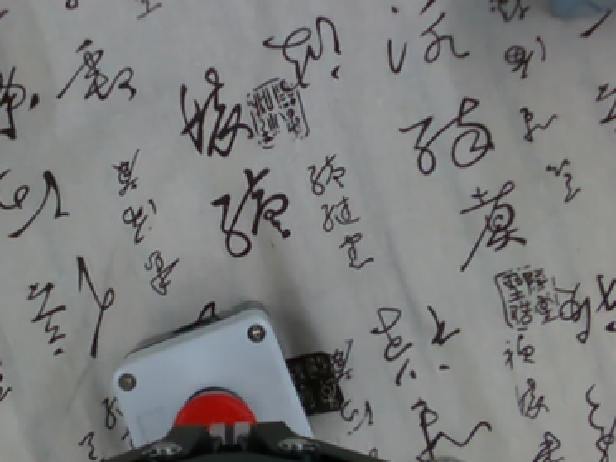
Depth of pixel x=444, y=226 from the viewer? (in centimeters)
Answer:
38.5 centimeters
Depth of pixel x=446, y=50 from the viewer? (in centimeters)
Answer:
38.4 centimeters
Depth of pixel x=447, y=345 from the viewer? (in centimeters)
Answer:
38.5 centimeters
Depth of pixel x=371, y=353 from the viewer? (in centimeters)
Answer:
38.0 centimeters
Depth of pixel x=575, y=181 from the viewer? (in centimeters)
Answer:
39.0 centimeters
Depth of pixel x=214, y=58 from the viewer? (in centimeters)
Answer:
37.2 centimeters
